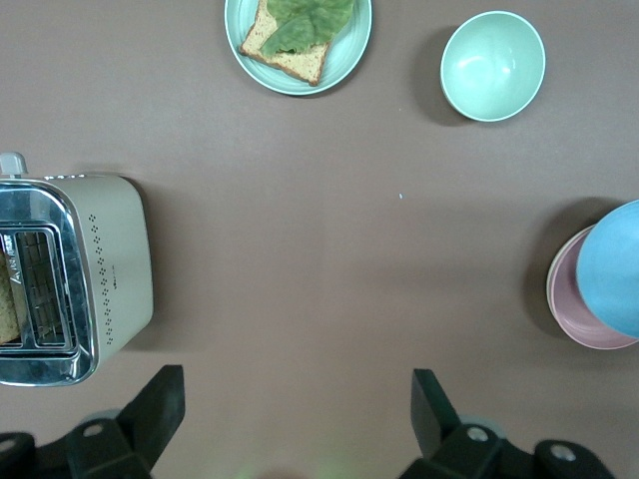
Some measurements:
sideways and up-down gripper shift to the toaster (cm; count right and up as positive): (-26.7, 4.4)
